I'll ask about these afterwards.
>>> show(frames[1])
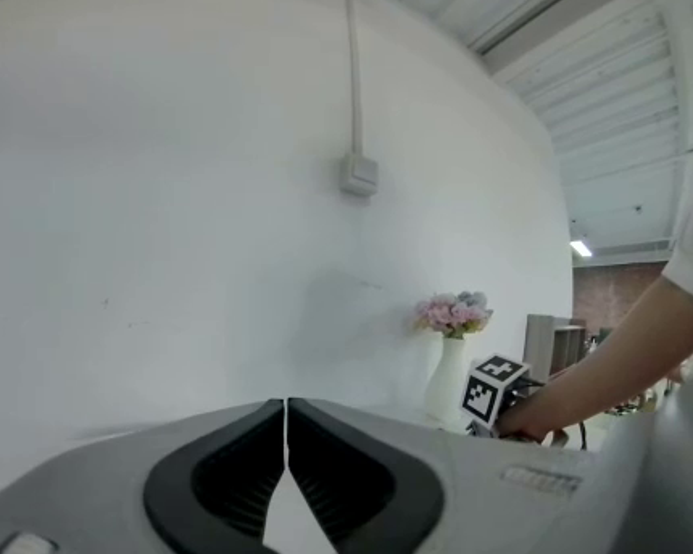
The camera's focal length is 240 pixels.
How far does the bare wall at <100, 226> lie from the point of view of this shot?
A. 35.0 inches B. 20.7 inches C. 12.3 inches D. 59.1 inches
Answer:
C
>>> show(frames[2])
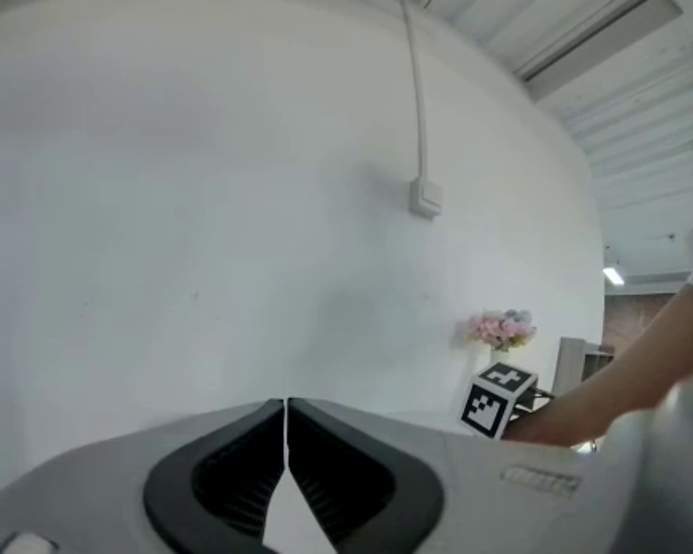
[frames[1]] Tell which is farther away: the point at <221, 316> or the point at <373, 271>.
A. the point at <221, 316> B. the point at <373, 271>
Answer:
B
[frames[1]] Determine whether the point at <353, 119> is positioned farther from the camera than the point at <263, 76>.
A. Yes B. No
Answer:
A
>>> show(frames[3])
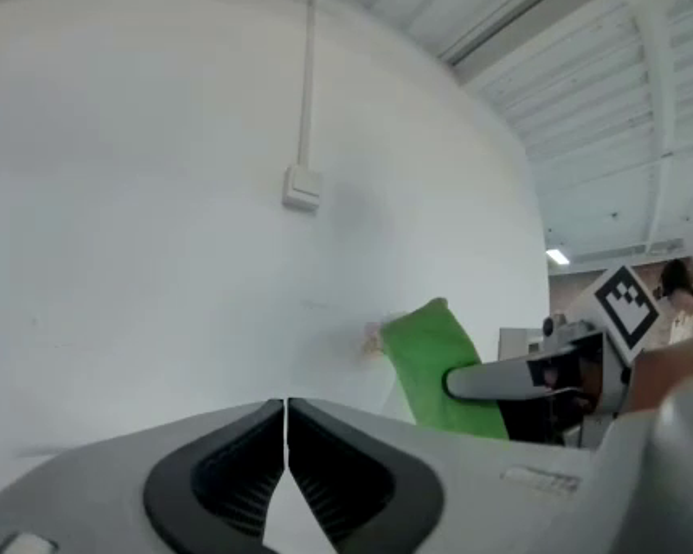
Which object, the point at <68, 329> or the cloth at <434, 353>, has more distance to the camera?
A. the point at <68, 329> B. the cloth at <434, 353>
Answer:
A
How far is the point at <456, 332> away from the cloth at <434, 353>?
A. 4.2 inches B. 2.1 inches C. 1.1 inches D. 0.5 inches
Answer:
C
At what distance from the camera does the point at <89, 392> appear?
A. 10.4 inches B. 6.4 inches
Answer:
A
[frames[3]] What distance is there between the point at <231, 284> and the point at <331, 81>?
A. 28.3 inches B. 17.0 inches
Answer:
A
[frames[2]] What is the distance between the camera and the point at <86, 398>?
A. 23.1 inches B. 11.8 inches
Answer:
B
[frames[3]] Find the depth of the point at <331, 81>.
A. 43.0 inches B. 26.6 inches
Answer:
B
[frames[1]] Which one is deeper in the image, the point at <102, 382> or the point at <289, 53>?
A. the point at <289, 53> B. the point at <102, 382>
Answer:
A
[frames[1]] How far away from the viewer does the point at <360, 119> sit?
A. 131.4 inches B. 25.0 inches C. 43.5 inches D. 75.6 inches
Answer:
B
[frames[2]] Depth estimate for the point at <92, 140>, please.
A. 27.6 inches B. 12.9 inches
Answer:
B
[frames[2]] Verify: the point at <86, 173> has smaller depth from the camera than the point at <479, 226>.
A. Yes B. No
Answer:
A
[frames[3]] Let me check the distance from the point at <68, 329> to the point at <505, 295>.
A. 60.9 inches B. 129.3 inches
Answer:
A
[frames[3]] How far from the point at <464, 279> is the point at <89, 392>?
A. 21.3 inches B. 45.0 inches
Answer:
B
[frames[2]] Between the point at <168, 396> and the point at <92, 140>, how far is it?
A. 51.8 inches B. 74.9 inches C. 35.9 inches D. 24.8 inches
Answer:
D
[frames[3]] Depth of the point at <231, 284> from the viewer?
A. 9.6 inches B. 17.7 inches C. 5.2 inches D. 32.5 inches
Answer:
B
